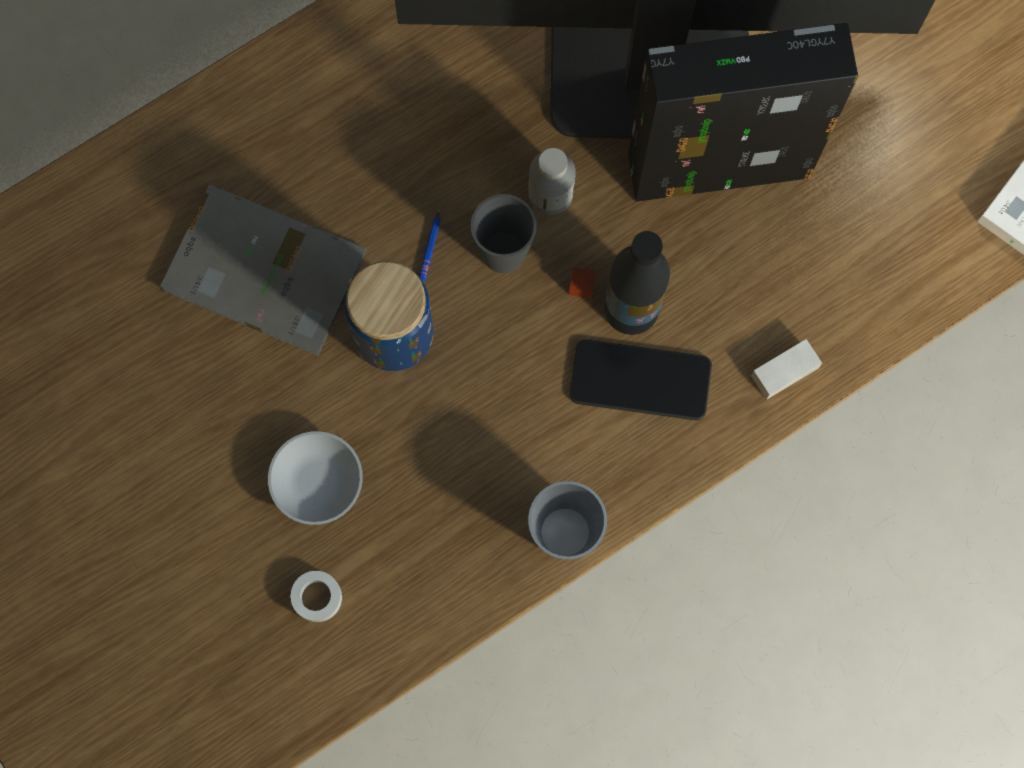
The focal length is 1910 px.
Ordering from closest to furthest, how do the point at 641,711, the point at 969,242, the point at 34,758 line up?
the point at 34,758 → the point at 969,242 → the point at 641,711

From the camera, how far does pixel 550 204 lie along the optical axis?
2058mm

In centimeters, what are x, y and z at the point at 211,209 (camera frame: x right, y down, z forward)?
(-32.7, -19.0, 208.2)

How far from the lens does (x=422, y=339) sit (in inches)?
78.08

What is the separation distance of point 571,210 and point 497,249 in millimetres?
93

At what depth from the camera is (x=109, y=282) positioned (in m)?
2.074

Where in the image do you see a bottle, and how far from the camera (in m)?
(637, 285), 1.907 m

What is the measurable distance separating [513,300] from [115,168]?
463mm

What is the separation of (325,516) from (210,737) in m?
0.255

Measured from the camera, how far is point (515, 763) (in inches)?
105.43

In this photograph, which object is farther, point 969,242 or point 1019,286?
point 1019,286

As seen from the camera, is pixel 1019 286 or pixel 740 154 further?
pixel 1019 286

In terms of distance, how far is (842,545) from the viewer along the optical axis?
2748 millimetres

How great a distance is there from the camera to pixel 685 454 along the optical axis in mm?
2035

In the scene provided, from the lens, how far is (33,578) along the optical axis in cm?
200.3

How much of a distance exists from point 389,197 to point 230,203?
173 mm

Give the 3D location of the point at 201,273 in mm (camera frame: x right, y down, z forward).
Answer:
(-336, -119, 2066)

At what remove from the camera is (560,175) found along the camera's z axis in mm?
2001
